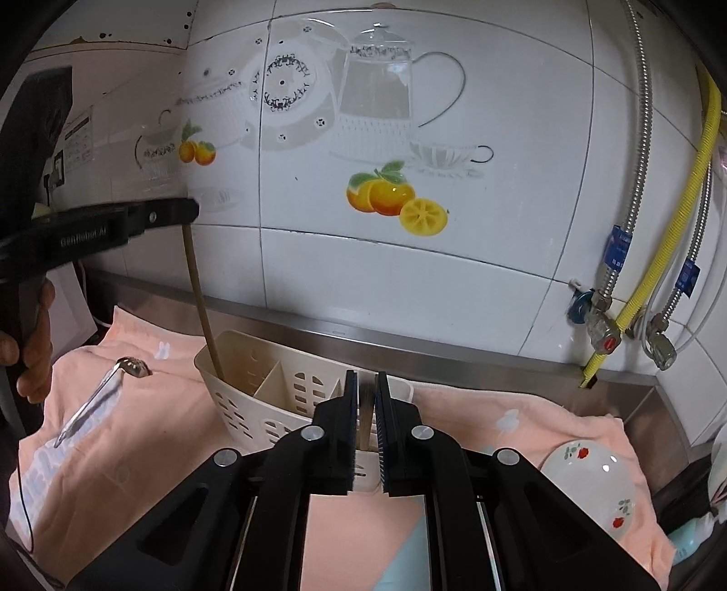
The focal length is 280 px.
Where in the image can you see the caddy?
[255,391]

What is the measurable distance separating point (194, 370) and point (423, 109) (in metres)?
0.428

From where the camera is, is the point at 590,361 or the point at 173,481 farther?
the point at 590,361

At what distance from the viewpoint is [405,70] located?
177 millimetres

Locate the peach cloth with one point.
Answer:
(136, 446)

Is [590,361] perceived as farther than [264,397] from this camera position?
Yes

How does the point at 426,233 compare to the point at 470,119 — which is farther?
the point at 426,233

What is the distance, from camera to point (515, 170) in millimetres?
205

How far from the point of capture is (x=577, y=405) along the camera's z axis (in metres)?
0.295

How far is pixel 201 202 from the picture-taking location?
28.4cm

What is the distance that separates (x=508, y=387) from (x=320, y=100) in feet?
1.251

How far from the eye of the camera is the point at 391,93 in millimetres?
192

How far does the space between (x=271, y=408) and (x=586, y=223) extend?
1.115 feet

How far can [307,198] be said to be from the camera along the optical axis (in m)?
0.262

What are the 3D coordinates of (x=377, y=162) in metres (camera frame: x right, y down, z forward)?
(0.014, -0.134, 0.231)

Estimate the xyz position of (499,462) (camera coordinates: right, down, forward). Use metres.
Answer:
(0.038, 0.042, 0.062)

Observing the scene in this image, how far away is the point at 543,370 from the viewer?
0.293 meters

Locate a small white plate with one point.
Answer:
(591,482)

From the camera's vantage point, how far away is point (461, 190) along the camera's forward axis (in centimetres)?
22.9

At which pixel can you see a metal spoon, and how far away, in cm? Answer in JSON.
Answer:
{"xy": [134, 368], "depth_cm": 32.2}

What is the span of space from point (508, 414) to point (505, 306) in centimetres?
15.2
